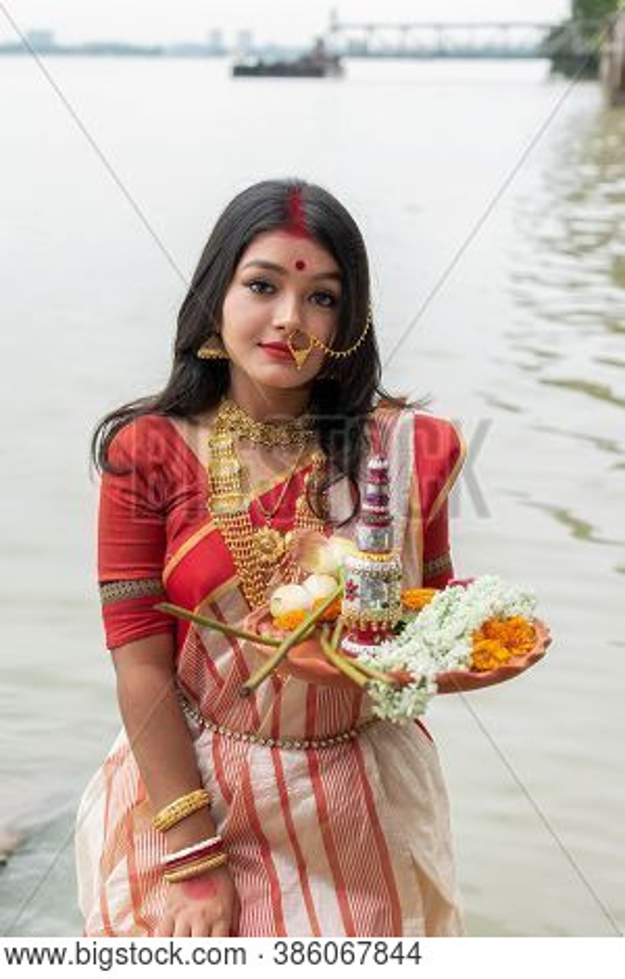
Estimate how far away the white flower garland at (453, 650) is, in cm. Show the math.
Opposite edges: (372, 712), (518, 586)
Physical size ≈ 18.5 cm
Apparent size = √((518 − 372)² + (712 − 586)²) = 193 px
Focal length ≈ 1790 px
Depth = focal length × physical size ÷ apparent size = 1790 × 18.5 ÷ 193 = 171.6 cm
